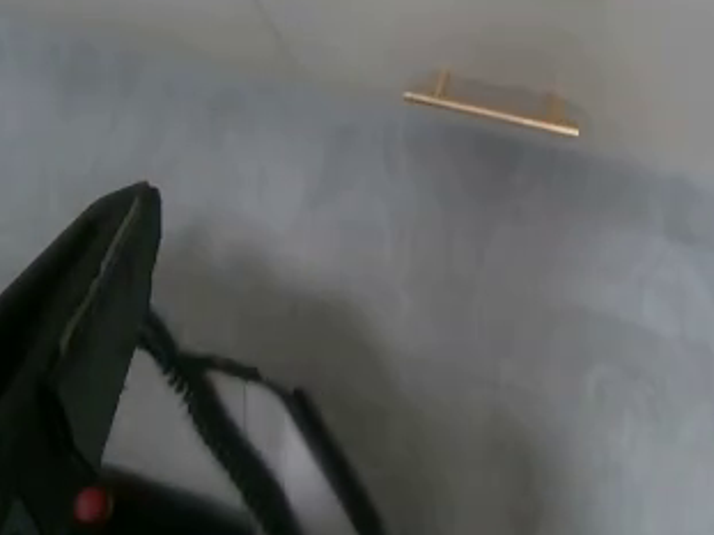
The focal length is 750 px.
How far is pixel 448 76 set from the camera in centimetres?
62.7

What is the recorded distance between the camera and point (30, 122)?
951mm

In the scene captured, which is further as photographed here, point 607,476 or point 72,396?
point 607,476

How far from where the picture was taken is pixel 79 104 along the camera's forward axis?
36.93 inches

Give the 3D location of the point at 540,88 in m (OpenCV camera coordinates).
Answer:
(0.148, -0.144, 0.592)

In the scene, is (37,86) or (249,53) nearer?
(249,53)

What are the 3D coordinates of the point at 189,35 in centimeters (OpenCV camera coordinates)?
(-16.2, -22.7, 72.9)

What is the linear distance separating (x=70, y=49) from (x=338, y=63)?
45.3 centimetres

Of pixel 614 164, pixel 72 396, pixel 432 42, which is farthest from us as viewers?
pixel 614 164

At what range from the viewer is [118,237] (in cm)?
11.1

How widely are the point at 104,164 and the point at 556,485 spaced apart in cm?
63.0

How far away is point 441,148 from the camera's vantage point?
32.16 inches

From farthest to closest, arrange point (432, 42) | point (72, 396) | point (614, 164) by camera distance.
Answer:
point (614, 164) > point (432, 42) > point (72, 396)

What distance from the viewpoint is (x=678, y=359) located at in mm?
746

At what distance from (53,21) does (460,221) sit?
49.1cm

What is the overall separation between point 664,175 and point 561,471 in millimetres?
320

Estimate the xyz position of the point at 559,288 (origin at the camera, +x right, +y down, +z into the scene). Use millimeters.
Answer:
(211, 21, 778)

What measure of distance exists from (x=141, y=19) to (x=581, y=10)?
0.446 m

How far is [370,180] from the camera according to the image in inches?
32.79

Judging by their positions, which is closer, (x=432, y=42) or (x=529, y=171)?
(x=432, y=42)

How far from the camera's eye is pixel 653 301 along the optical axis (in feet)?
2.478

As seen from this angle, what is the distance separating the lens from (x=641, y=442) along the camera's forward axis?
75.0 cm

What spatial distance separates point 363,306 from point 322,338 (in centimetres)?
5.7
